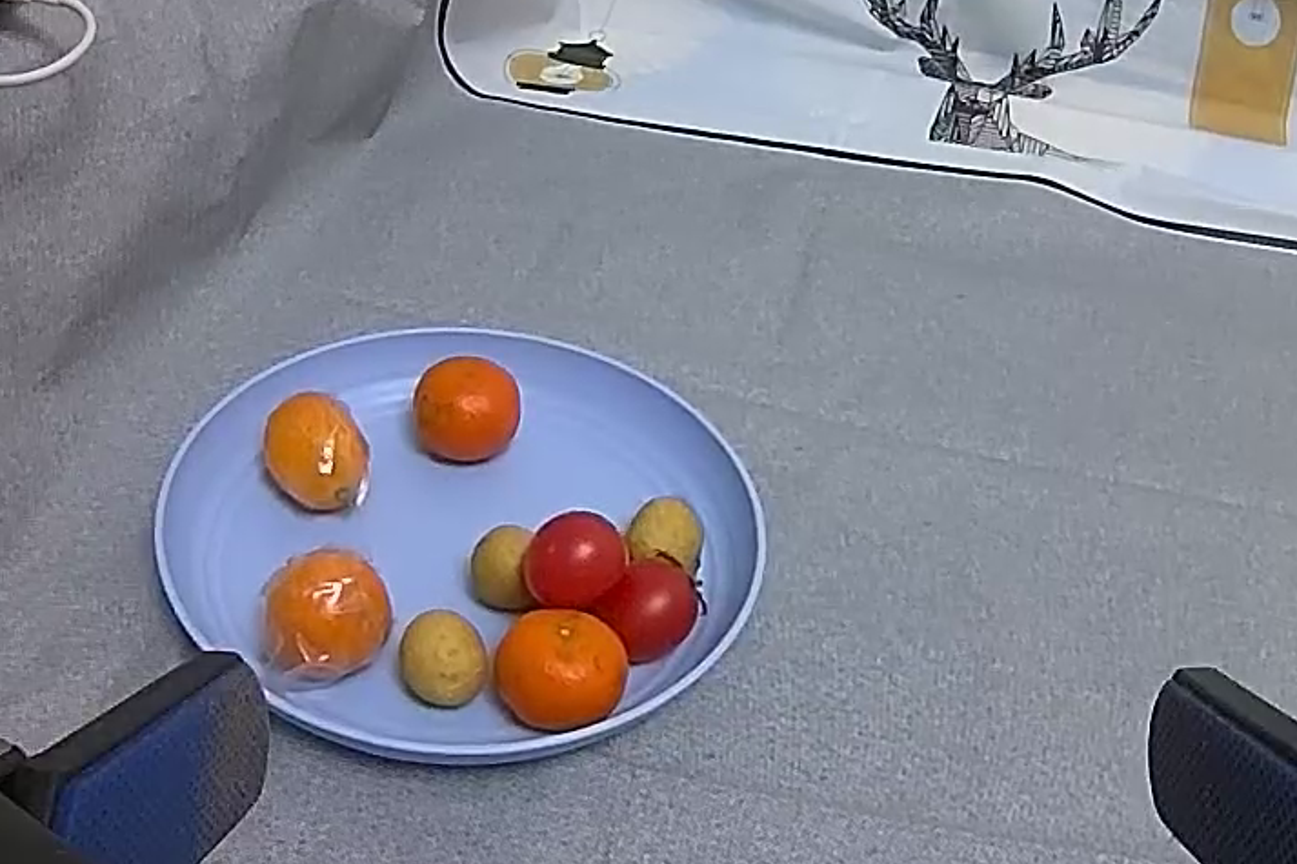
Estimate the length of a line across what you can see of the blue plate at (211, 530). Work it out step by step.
Actual size ≈ 19.5 cm
Edges: (151, 522), (764, 573)
Size in pixels = √((764 − 151)² + (573 − 522)²) = 615 px
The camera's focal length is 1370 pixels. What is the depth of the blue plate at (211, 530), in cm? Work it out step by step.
Depth = focal length × actual size ÷ size in pixels = 1370 × 19.5 ÷ 615 = 43.4 cm
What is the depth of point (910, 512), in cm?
49.1
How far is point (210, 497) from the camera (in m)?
0.433
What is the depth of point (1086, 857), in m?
0.371
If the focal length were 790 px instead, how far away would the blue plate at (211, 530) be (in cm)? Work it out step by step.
Depth = focal length × actual size ÷ size in pixels = 790 × 19.5 ÷ 615 = 25.0 cm
